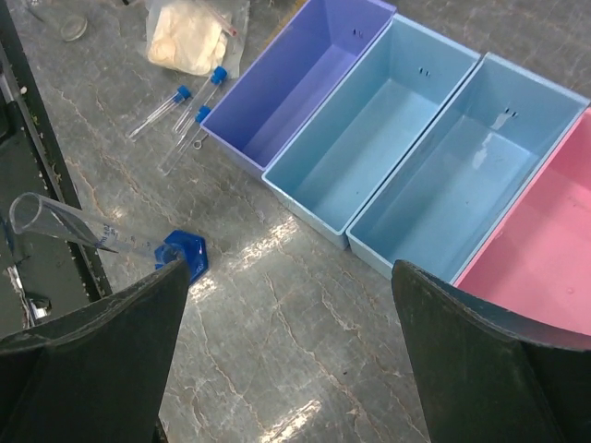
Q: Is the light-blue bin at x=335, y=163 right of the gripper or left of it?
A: right
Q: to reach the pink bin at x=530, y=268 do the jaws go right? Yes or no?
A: yes
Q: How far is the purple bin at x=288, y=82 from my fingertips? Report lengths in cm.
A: 25.6 cm
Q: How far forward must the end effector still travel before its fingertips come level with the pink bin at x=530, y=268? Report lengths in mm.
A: 72 mm
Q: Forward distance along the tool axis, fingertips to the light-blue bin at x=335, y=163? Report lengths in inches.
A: 6.9 in
